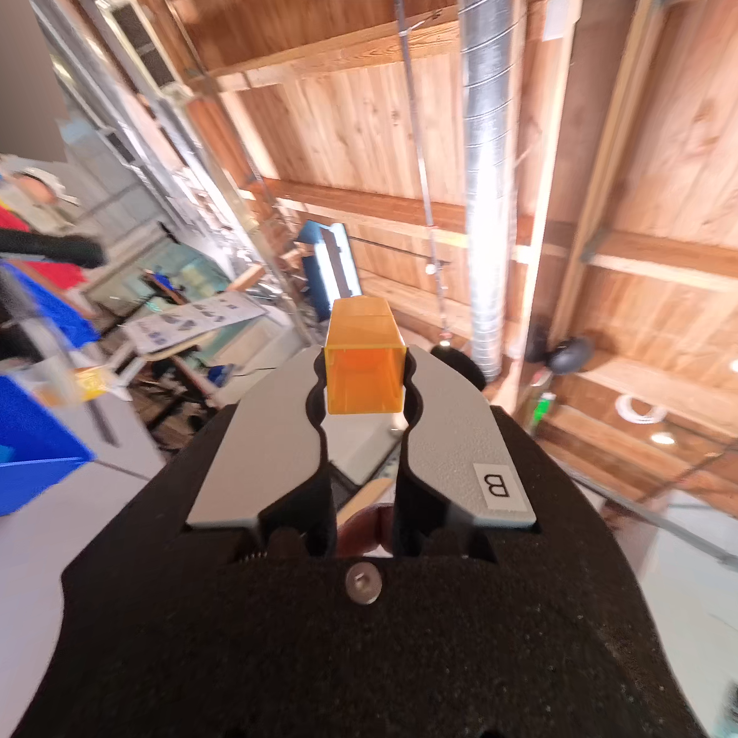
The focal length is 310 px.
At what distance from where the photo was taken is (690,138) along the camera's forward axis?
5.383ft

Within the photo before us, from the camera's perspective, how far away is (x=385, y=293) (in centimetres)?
437.6

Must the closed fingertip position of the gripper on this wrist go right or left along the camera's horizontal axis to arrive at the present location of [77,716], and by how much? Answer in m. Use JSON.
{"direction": "left", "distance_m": 0.034}

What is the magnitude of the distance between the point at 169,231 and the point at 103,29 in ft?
7.310

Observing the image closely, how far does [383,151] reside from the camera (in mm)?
2976

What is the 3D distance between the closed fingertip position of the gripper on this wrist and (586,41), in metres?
1.809

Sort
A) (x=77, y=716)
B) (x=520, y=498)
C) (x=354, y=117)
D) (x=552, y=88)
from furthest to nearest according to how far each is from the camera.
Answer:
(x=354, y=117)
(x=552, y=88)
(x=520, y=498)
(x=77, y=716)

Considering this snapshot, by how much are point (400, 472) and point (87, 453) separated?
21.76 inches

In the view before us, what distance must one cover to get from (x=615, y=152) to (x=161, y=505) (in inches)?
99.29

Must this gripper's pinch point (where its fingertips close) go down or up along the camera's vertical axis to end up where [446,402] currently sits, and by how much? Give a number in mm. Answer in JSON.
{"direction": "down", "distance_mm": 19}

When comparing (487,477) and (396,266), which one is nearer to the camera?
(487,477)

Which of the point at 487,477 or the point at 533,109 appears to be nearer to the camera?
the point at 487,477

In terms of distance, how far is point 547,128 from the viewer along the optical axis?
2012 mm

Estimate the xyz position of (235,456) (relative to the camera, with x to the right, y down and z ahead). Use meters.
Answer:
(-0.033, 0.021, 0.076)

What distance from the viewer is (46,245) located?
0.953 feet

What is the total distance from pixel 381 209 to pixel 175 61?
3.027m

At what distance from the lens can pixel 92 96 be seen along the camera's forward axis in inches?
175.41

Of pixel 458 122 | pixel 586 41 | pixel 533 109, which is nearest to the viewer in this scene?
pixel 586 41

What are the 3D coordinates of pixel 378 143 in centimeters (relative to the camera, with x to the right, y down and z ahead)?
(8.9, -214.0, 294.0)

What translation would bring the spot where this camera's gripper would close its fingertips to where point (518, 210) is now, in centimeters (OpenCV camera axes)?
(122.7, -129.2, 239.6)

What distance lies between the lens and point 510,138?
157.3cm

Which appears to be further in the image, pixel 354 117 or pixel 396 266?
pixel 396 266

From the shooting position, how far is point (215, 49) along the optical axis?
3403mm

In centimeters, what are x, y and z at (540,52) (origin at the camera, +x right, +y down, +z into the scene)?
(98.1, -181.6, 177.4)

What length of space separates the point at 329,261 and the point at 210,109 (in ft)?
15.898

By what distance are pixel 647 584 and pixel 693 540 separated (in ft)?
2.212

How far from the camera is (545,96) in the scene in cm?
190.5
